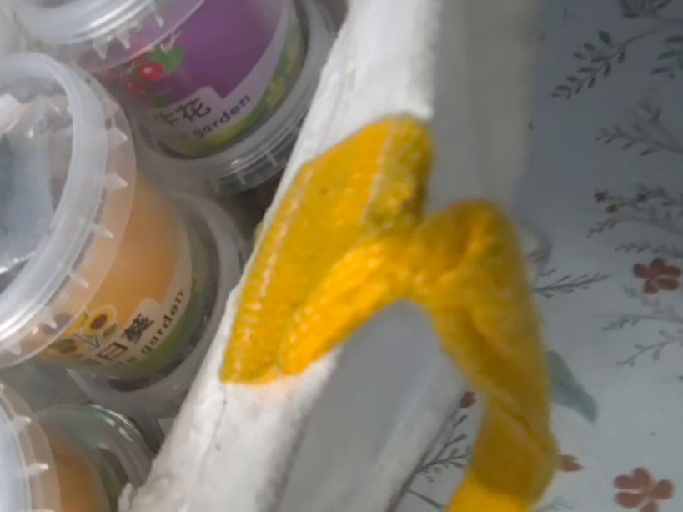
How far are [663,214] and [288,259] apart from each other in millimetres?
243

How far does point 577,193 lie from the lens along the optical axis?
303 mm

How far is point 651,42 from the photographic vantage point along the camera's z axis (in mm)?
320

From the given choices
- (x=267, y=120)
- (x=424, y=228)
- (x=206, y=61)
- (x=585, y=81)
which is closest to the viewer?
(x=424, y=228)

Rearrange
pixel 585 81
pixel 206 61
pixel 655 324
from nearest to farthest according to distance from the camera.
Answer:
pixel 206 61
pixel 655 324
pixel 585 81

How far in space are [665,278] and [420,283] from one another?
9.26 inches

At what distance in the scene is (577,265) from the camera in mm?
291

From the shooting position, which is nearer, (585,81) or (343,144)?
(343,144)

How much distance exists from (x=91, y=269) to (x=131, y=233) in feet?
0.041

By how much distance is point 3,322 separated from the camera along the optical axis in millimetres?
102

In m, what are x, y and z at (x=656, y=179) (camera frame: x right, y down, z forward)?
(0.120, -0.025, 0.298)

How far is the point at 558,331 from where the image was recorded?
0.283 meters

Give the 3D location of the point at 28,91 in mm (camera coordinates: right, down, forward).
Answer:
(-71, -37, 121)

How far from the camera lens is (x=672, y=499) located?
25.1 centimetres

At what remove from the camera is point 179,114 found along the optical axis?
5.94 inches

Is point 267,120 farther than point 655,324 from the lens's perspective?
No

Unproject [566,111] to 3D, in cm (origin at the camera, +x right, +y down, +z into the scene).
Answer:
(9.3, -5.8, 31.8)

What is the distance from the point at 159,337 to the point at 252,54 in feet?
0.231

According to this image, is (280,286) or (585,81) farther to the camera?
(585,81)

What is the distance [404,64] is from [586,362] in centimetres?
21.4

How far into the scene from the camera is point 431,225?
77mm

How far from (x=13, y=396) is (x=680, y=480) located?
246 millimetres

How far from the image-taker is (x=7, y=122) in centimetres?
12.2
